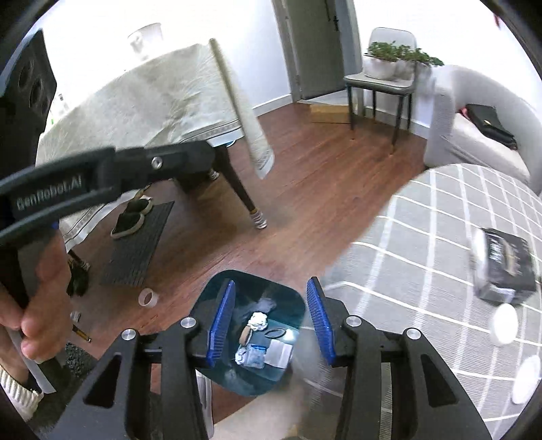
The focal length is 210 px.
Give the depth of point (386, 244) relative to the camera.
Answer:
13.4 centimeters
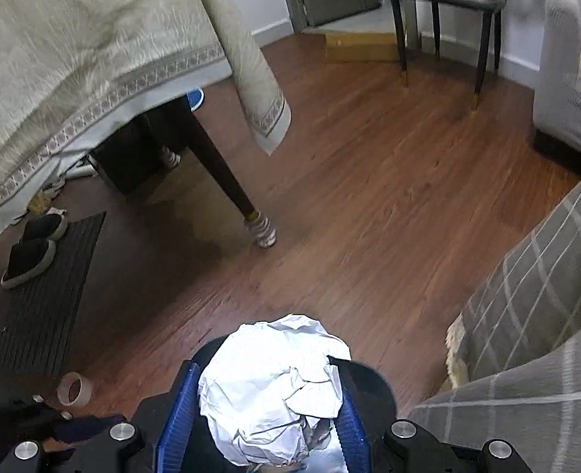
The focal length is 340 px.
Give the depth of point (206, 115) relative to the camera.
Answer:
132.6 centimeters
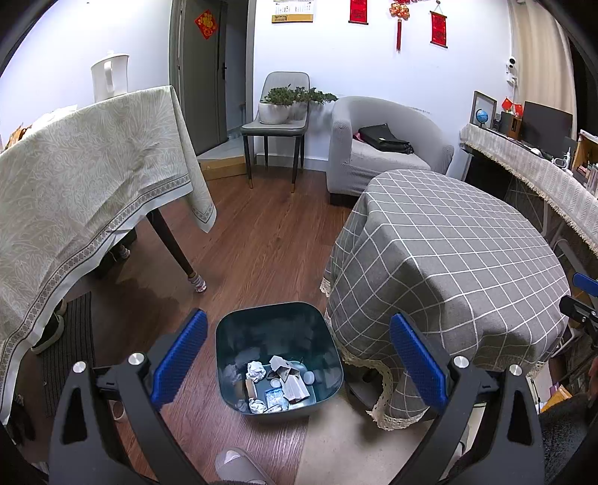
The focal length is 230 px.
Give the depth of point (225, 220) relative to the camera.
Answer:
123.0 centimeters
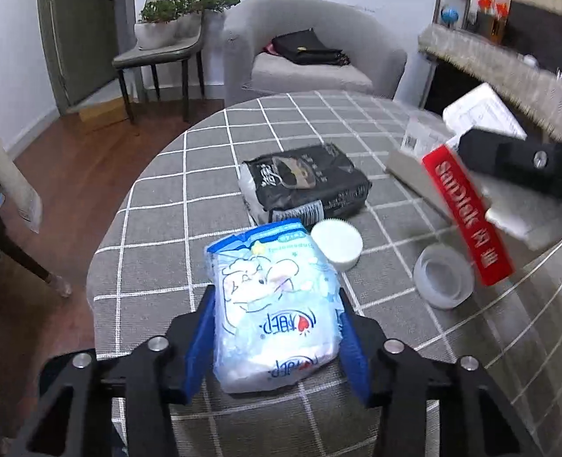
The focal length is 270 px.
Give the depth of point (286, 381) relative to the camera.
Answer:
9.5 centimeters
